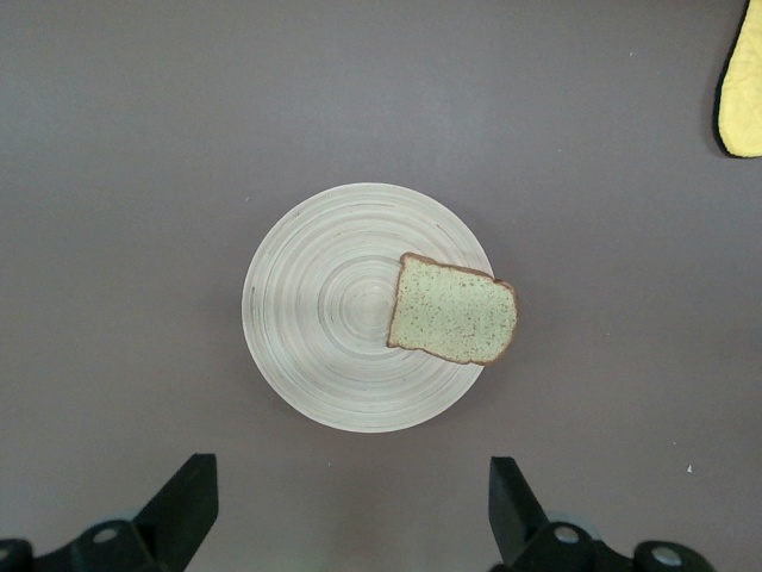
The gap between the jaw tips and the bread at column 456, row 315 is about 376 millimetres.
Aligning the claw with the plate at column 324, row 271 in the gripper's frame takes 63 millimetres to the left and 52 millimetres up.
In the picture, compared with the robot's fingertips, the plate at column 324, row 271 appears higher.
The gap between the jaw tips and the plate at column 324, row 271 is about 403 millimetres.
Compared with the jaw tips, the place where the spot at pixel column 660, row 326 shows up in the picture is higher.
